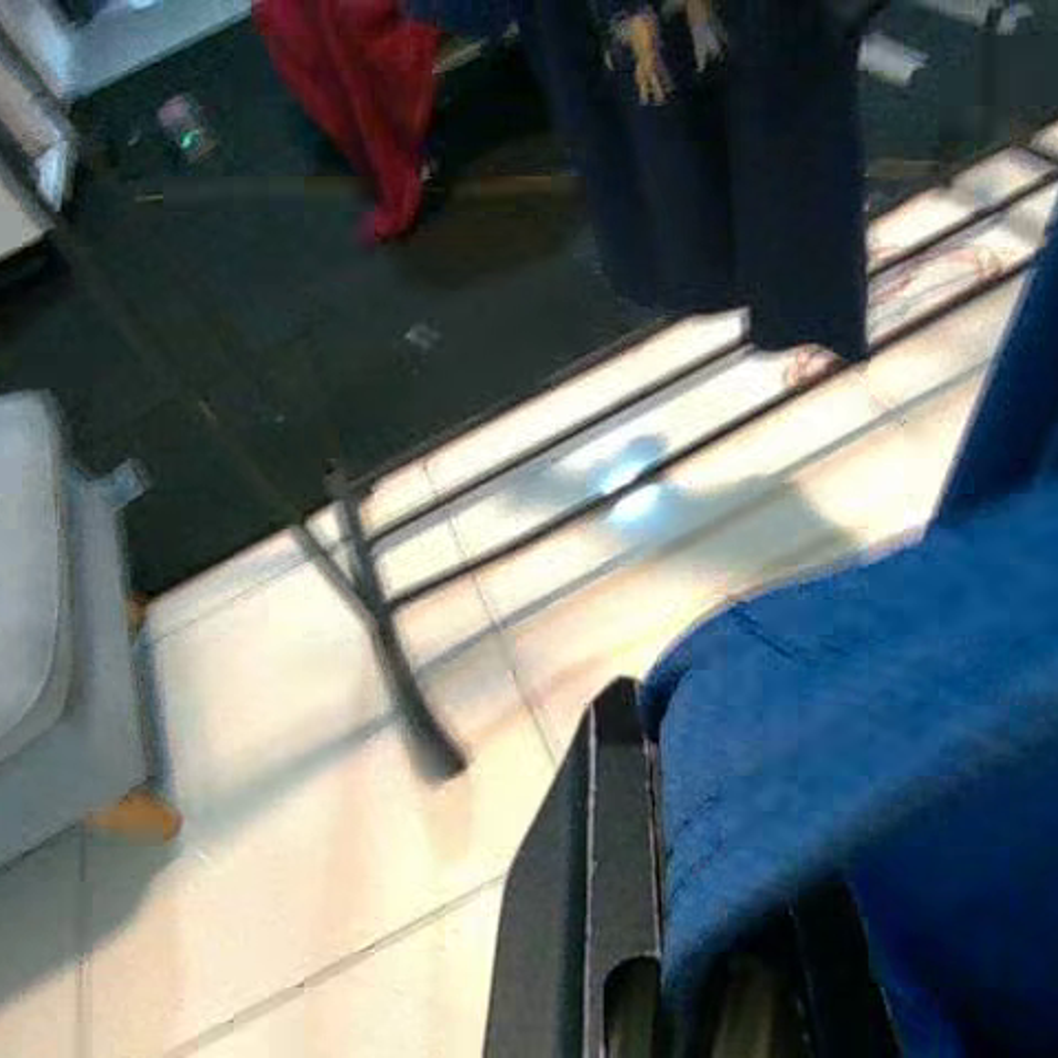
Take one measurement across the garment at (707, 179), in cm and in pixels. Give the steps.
True size ≈ 24.3 cm
Endpoints: (583, 179), (862, 179)
Size in the image = 862 − 583 = 279 px
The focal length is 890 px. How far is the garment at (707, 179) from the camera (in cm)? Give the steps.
Distance = focal length × true size ÷ size in the image = 890 × 24.3 ÷ 279 = 77.5 cm
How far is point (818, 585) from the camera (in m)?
0.080
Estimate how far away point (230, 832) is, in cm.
101.8
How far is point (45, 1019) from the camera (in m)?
0.943
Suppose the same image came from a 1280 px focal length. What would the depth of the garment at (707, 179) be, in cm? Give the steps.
Distance = focal length × true size ÷ size in the image = 1280 × 24.3 ÷ 279 = 111.5 cm
